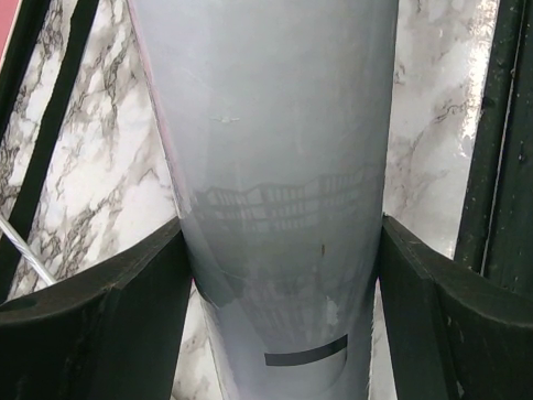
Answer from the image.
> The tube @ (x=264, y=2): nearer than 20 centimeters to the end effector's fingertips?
yes
